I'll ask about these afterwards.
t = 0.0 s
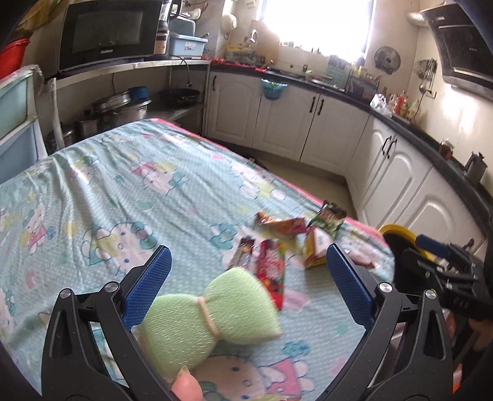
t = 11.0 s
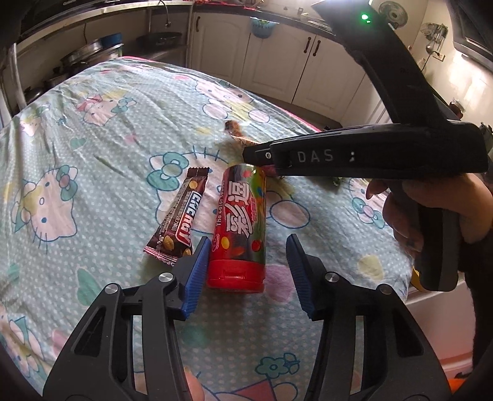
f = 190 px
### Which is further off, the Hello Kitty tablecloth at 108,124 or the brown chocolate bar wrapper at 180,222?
The Hello Kitty tablecloth.

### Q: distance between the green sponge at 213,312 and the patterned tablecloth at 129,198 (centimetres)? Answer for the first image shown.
23.5cm.

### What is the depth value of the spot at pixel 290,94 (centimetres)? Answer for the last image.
124.0cm.

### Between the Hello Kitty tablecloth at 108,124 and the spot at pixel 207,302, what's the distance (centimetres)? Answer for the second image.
22.1cm.

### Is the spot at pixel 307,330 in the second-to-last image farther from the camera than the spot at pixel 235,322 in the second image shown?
Yes.

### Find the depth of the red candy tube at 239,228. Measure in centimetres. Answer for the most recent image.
11.0cm.

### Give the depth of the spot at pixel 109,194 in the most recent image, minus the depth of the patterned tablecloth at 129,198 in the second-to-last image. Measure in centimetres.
-14.4cm.

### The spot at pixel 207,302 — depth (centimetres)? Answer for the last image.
10.6cm.

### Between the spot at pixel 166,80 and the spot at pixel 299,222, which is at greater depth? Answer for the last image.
The spot at pixel 166,80.

